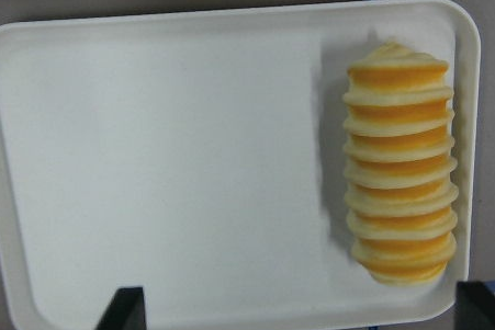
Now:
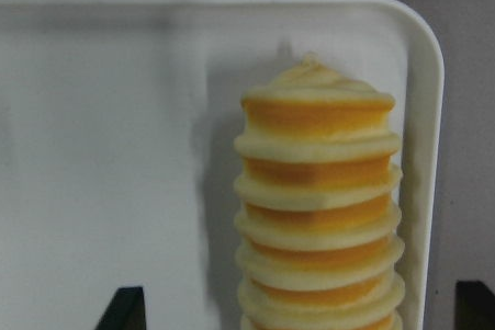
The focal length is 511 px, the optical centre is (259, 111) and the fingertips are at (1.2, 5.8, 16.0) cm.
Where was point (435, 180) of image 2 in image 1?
[476, 120]
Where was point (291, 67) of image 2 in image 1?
[379, 46]
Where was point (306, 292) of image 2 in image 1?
[395, 189]
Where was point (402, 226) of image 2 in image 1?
[455, 149]
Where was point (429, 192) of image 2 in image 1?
[472, 128]
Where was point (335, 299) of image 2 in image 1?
[413, 194]
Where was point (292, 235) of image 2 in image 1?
[385, 152]
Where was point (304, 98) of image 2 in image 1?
[392, 65]
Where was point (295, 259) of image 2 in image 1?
[387, 168]
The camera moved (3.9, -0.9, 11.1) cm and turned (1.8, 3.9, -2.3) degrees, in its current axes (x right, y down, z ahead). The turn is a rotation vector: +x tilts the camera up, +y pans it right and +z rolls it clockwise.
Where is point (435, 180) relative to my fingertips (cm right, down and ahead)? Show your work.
Match in image 1: (476, 120)
Lens distortion: small
Corrected for the turn = (476, 120) rotated by (-1.8, -3.9, 2.3) degrees = (435, 143)
Parallax in y = 143 - 180 = -37 px
Pixels from centre = 143 - 111 = 32 px
Depth = (focal length × move down - pixels from centre × move ahead) / parallax = (511 × (-0.9) - 32 × 11.1) / (-37) = (-459.9 - 355.2) / (-37) = -815.1 / (-37) = 22.0 cm
Right of the camera = (x - centre x) × depth / focal length = (435 - 259) × 22.0 / 511 = 7.6 cm
Down from the camera = (y - centre y) × depth / focal length = (180 - 111) × 22.0 / 511 = 3.0 cm
Offset = (right, down, depth) - fingertips = (7.6, 3.0, 22.0) - (1.2, 5.8, 16.0) = (6.4, -2.8, 6.0) cm
Between the fingers? no
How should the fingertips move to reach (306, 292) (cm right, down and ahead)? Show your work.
Match in image 1: (395, 189)
Lens distortion: small
Corrected for the turn = (395, 189) rotated by (-1.8, -3.9, 2.3) degrees = (355, 209)
Parallax in y = 209 - 292 = -83 px
Pixels from centre = 209 - 111 = 98 px
Depth = (focal length × move down - pixels from centre × move ahead) / parallax = (511 × (-0.9) - 98 × 11.1) / (-83) = (-459.9 - 1087.8) / (-83) = -1547.7 / (-83) = 18.6 cm
Right of the camera = (x - centre x) × depth / focal length = (306 - 259) × 18.6 / 511 = 1.7 cm
Down from the camera = (y - centre y) × depth / focal length = (292 - 111) × 18.6 / 511 = 6.6 cm
Offset = (right, down, depth) - fingertips = (1.7, 6.6, 18.6) - (1.2, 5.8, 16.0) = (0.5, 0.8, 2.6) cm
Between the fingers? no
